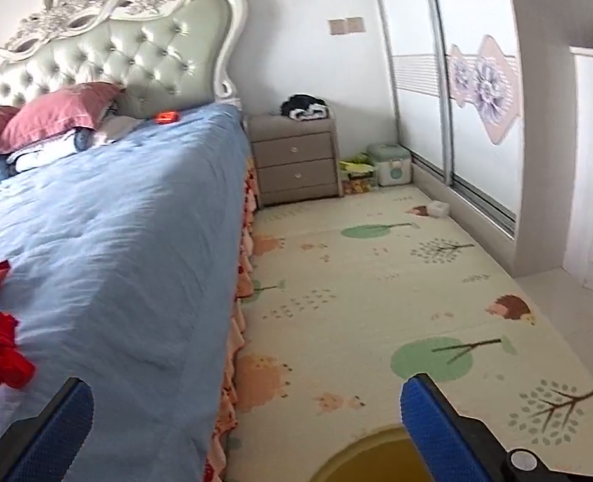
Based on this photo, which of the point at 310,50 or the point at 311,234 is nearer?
the point at 311,234

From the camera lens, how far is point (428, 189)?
6.072ft

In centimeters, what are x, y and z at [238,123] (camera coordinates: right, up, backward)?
(-25.0, 53.3, -170.3)

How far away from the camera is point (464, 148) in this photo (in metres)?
1.454

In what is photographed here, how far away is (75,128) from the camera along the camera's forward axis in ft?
4.996

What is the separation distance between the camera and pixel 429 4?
52.62 inches

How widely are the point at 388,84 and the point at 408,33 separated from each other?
0.447m

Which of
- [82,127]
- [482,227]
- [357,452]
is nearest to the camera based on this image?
[357,452]

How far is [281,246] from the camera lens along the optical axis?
1.522 metres

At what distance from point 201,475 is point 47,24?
2404 millimetres

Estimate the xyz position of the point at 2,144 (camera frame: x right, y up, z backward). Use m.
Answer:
(-1.423, 0.520, -1.492)

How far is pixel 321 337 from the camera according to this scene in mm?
1013

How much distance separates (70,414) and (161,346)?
0.359 meters

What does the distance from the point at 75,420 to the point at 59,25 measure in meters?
2.430

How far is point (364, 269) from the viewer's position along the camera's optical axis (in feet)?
4.247

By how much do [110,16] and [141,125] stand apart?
700 millimetres

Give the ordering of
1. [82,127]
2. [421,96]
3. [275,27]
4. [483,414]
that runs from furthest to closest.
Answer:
1. [275,27]
2. [421,96]
3. [82,127]
4. [483,414]

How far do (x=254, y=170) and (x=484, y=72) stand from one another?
1.141 m

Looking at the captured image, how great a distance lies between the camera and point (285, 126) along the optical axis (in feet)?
5.854

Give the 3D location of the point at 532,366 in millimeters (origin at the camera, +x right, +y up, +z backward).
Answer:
(589, -287, -794)

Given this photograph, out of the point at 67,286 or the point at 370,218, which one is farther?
the point at 370,218

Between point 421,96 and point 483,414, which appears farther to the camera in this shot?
point 421,96

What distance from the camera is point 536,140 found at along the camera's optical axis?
0.981 m
